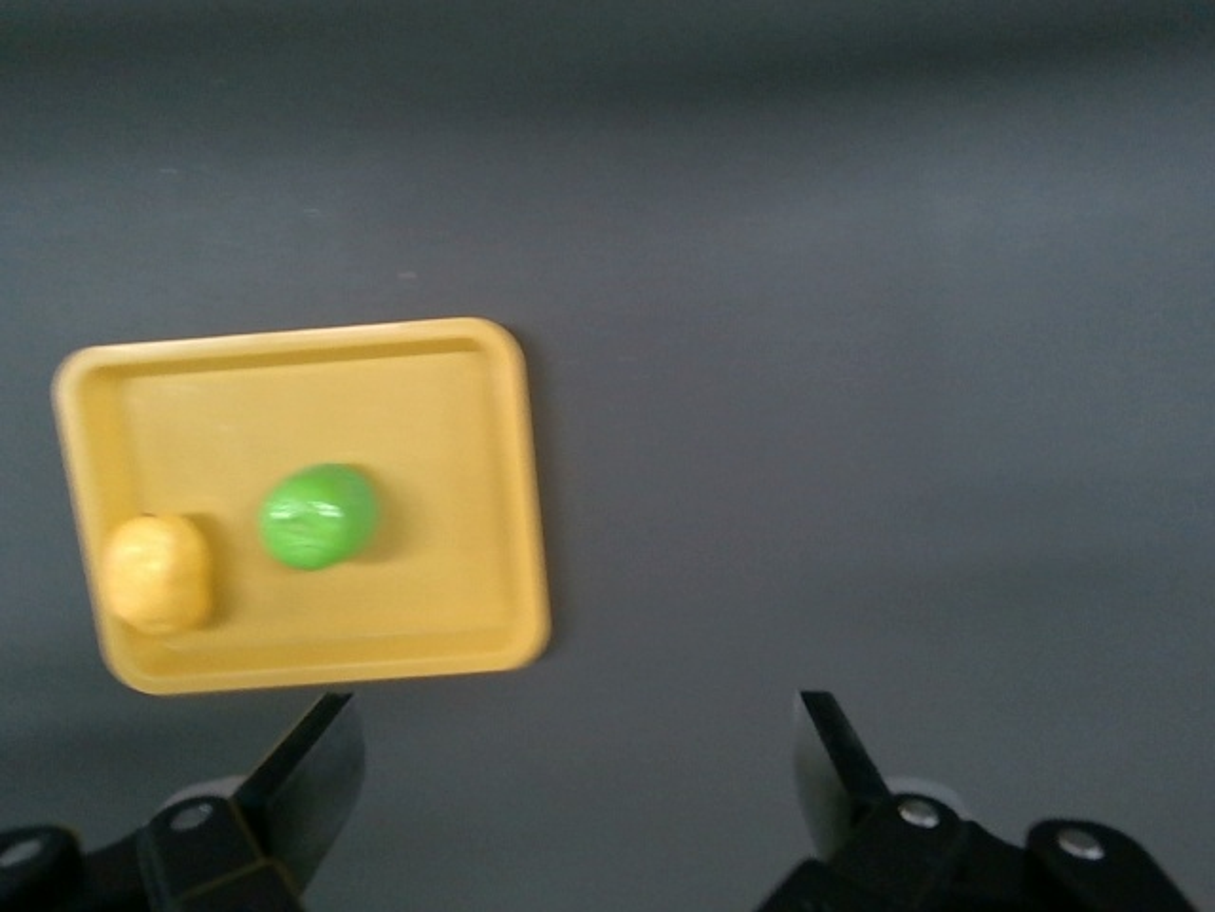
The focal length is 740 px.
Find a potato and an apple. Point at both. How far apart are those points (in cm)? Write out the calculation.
Potato: at (158, 574), depth ≈ 52.0 cm
Apple: at (317, 517), depth ≈ 51.1 cm
Offset across the image ≈ 12.6 cm
Depth offset = 52.0 - 51.1 = 0.9 cm
Straight-line distance = √(offset across the image² + depth offset²) = √(12.6² + 0.9²) = 12.6 cm
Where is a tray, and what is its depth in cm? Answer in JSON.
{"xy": [437, 437], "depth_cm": 55.9}
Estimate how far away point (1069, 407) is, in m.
0.564
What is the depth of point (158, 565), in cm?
52.0
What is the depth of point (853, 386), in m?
0.559
